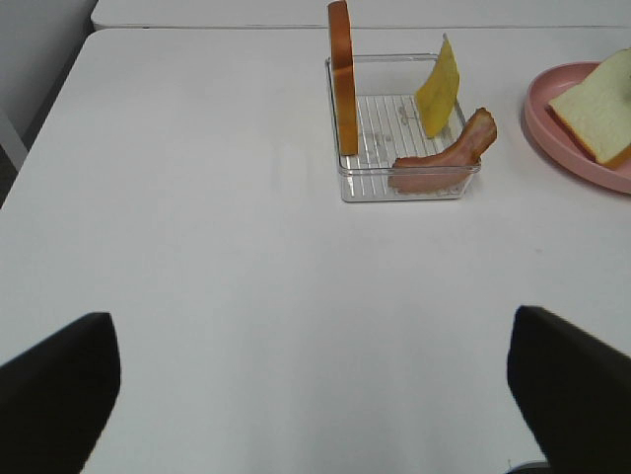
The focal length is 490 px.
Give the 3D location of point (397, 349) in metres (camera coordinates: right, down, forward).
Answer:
(0.066, 0.105, 0.384)

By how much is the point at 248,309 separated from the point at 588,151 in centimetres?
39.0

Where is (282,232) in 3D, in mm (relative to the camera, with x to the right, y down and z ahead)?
(-29, 16, 457)

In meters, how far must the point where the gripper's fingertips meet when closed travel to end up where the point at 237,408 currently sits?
0.26

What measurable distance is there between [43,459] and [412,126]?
52.0cm

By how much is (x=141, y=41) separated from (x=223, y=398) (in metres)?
0.51

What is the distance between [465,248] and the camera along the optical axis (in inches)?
17.68

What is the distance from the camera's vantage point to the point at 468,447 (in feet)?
1.11

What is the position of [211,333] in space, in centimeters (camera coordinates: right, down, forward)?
(-8.2, 9.4, 39.0)

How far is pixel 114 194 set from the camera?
0.48 metres

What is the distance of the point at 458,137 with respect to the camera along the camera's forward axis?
1.585ft

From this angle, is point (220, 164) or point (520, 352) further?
point (220, 164)

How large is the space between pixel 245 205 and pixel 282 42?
298 millimetres

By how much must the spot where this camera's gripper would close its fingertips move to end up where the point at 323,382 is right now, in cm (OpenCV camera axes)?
(0.8, 9.3, 24.4)

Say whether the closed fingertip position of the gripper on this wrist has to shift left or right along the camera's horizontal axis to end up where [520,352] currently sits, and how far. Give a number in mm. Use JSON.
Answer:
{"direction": "right", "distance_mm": 49}

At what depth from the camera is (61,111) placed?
1.859 ft

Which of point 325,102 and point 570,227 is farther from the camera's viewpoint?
point 325,102

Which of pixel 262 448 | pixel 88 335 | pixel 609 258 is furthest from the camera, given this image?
pixel 609 258

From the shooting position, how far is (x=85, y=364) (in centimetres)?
10.4

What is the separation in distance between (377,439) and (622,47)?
0.64 m

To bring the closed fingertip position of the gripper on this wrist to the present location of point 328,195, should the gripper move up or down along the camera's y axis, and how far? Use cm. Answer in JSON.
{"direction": "up", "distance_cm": 5.2}

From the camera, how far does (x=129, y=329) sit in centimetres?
39.1

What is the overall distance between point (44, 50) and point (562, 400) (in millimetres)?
710

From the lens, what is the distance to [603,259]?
0.44 meters

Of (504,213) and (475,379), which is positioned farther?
(504,213)

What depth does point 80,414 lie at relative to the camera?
0.10m

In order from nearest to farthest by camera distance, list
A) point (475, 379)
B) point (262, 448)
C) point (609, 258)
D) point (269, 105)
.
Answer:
point (262, 448) < point (475, 379) < point (609, 258) < point (269, 105)
